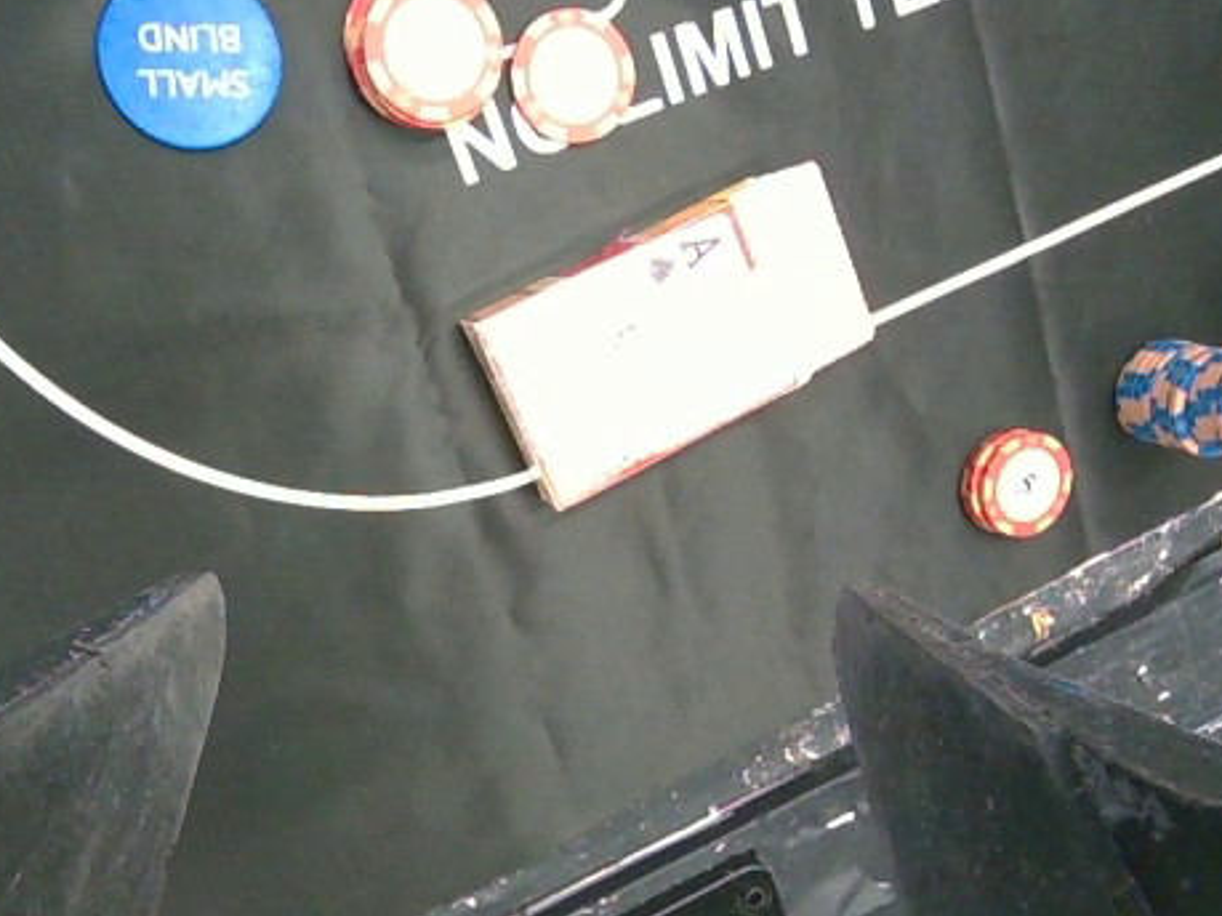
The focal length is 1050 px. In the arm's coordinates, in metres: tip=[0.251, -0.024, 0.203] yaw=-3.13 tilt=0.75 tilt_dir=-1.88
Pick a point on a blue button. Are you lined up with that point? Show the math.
Blue button: at (190, 49)
Where the gripper would land, going straight down: (360, 433)
Offset right in the image ≈ -0.047 m
Offset up in the image ≈ 0.111 m
Image right, in the arm's axes = (cos(yaw), sin(yaw)) = (cos(-3.13), sin(-3.13)) = (-1.000, -0.012)
Image up, in the arm's axes = (-sin(yaw), cos(yaw)) = (0.012, -1.000)
Move = offset right × image right + offset up × image up = -0.047 × (-1.000, -0.012) + 0.111 × (0.012, -1.000) = (0.048, -0.110) m
Goal = tip + move = (0.251, -0.024) + (0.048, -0.110) = (0.299, -0.134) m
Distance to move = √(0.048² + (-0.110)²) = 0.120 m
Lined up (within 0.02 m)? 0.120 ≥ 0.02, so no
